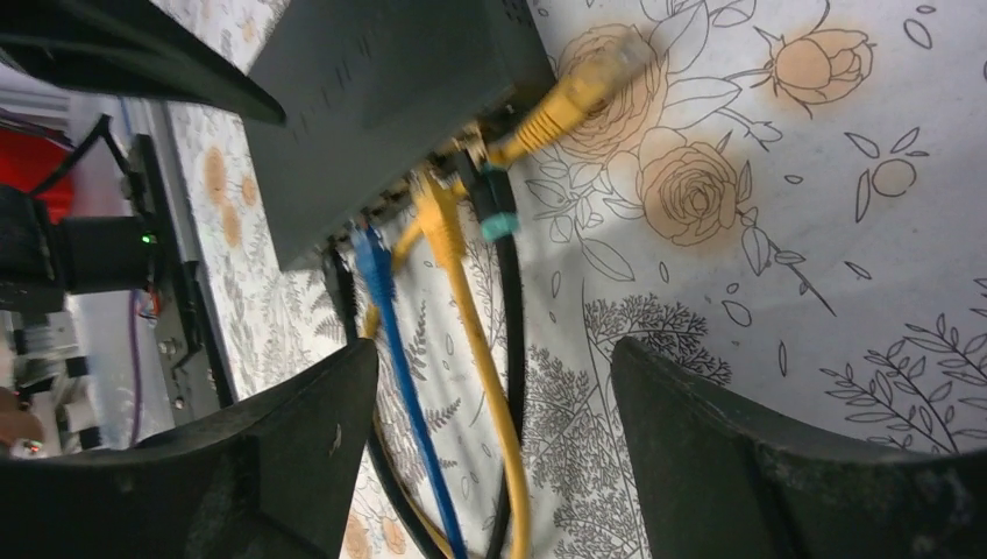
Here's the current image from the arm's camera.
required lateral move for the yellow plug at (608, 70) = right
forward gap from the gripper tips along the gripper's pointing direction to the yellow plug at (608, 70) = 5.2 centimeters
